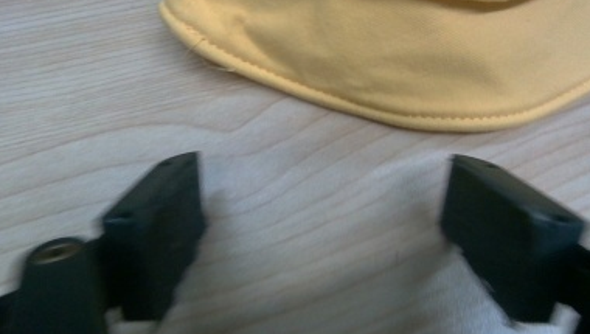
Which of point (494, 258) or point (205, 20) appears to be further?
point (205, 20)

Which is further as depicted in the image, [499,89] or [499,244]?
[499,89]

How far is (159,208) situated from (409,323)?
0.240ft

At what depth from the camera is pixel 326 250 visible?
10.1 centimetres

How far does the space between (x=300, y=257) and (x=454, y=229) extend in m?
0.043

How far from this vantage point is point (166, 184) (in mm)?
74

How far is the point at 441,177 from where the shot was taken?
4.36 inches

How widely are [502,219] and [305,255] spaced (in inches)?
2.08

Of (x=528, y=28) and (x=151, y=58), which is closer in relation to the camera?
(x=528, y=28)

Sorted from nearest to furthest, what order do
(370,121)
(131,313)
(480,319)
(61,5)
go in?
1. (131,313)
2. (480,319)
3. (370,121)
4. (61,5)

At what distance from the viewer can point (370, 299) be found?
0.314 ft

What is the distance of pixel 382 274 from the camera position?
0.323 ft

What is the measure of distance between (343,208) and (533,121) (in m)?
0.076

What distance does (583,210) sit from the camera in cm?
10.7

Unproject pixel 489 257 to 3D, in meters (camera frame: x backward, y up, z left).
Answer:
(-0.073, -0.019, -0.042)

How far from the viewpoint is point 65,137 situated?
0.115 m

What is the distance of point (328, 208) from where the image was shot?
10.6 centimetres

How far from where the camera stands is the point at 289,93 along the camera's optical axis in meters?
0.120

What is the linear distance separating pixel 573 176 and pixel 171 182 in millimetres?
125

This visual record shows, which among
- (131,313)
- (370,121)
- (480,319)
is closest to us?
(131,313)

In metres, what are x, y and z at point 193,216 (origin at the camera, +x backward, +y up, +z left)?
(-0.082, -0.012, 0.025)

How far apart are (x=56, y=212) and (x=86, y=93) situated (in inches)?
1.75

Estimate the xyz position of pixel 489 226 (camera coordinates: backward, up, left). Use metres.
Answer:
(-0.073, -0.013, -0.042)
